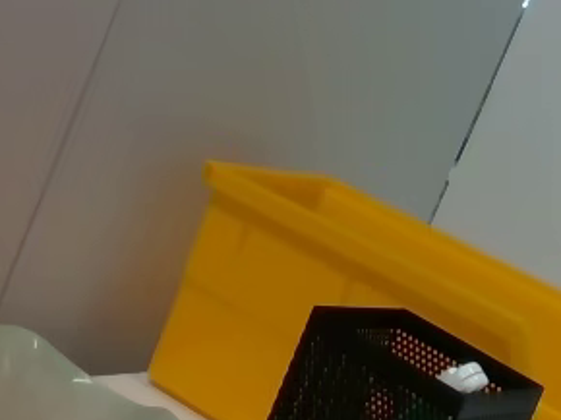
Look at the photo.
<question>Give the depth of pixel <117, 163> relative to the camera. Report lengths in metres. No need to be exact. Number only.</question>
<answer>0.60</answer>
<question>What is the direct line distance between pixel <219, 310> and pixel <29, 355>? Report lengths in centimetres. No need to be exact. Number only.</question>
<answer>16</answer>
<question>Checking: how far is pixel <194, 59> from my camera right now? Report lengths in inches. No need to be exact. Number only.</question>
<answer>24</answer>
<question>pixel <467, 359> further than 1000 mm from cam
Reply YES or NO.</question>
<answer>NO.</answer>
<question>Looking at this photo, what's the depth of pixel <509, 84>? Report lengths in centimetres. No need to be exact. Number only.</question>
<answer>88</answer>
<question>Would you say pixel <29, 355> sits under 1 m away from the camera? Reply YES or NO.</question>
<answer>YES.</answer>
